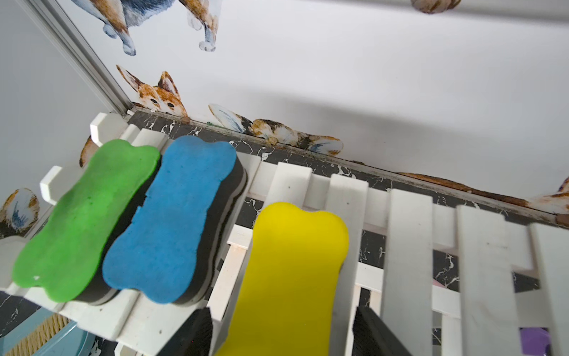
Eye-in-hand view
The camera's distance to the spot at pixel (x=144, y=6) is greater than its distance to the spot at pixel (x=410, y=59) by seven centimetres.
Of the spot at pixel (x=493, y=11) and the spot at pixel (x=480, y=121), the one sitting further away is the spot at pixel (x=480, y=121).
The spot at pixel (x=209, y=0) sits thirty-four centimetres from the camera.
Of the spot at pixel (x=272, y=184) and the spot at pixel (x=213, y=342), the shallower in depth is the spot at pixel (x=213, y=342).
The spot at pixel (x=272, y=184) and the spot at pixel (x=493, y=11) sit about twenty-nine centimetres from each other.
